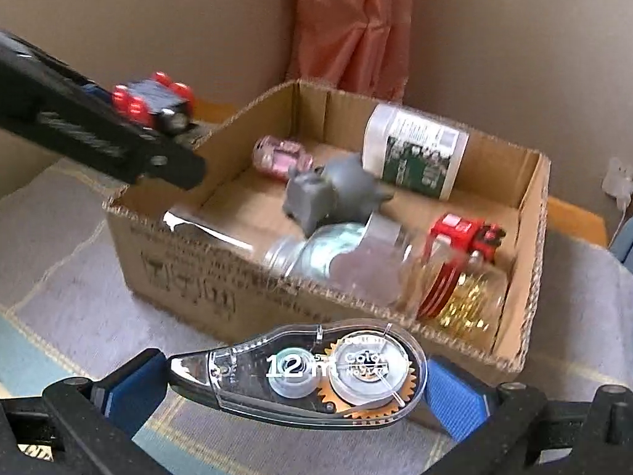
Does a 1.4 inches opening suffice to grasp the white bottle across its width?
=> Nope
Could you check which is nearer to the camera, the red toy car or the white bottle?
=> The red toy car
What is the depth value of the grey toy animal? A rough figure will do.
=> Approximately 13 inches
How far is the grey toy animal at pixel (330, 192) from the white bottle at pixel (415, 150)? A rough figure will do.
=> Approximately 4 inches
